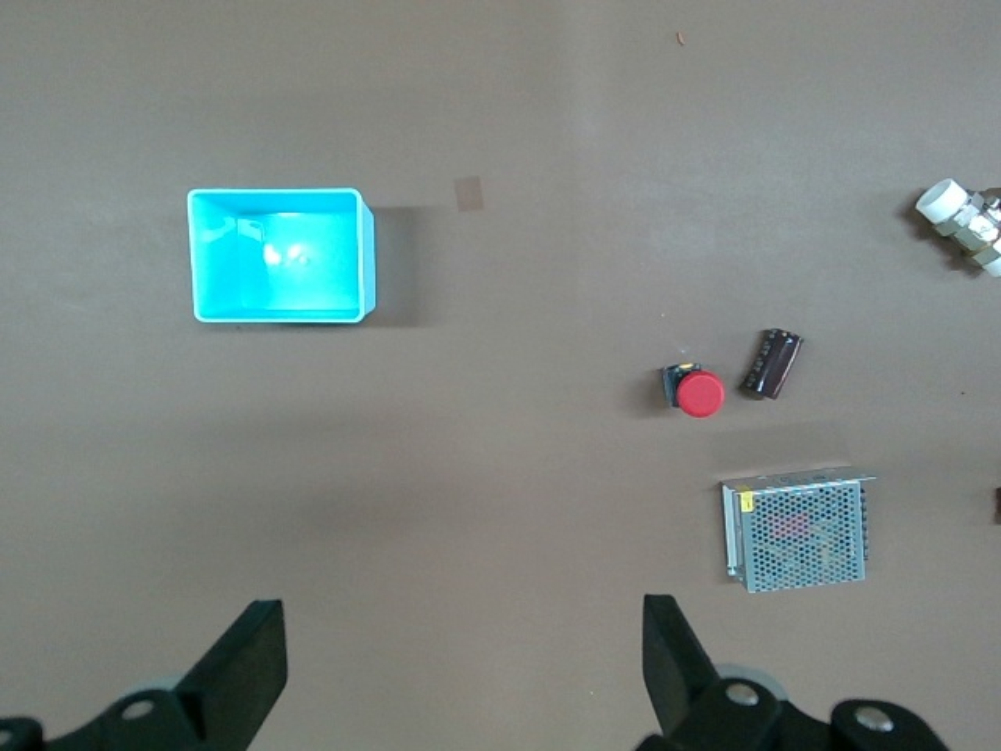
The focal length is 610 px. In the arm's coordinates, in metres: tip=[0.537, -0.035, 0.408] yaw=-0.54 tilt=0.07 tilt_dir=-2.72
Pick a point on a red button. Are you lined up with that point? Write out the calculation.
Red button: pixel (699, 390)
Where the gripper would land: (511, 385)
Gap right in the picture ≈ 0.158 m
Gap up in the picture ≈ 0.004 m
Picture right, in the arm's axes = (cos(yaw), sin(yaw)) = (cos(-0.54), sin(-0.54)) = (0.858, -0.514)
Picture up, in the arm's axes = (-sin(yaw), cos(yaw)) = (0.514, 0.858)
Move = gap right · picture right + gap up · picture up = 0.158 · (0.858, -0.514) + 0.004 · (0.514, 0.858) = (0.138, -0.078) m
Target = tip + move = (0.537, -0.035) + (0.138, -0.078) = (0.675, -0.113) m
Distance to move = √(0.138² + (-0.078)²) = 0.159 m
Lined up (within 0.02 m)? 0.159 ≥ 0.02, so no
